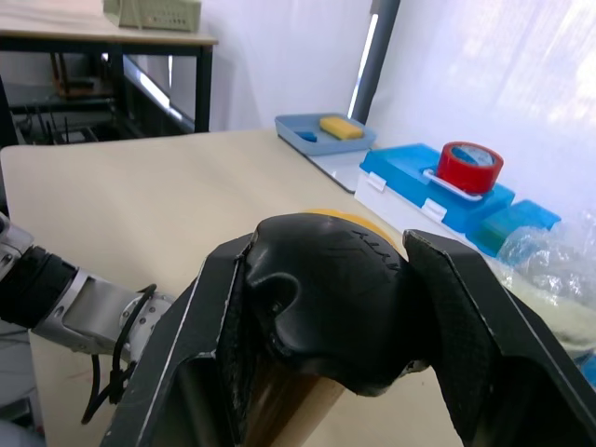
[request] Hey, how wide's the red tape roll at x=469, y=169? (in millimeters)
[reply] roughly 89 millimeters
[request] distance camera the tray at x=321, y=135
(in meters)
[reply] roughly 0.873 meters
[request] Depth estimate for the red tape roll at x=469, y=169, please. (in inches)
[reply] roughly 22.0 inches
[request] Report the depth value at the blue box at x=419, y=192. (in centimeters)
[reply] roughly 56.6 centimeters
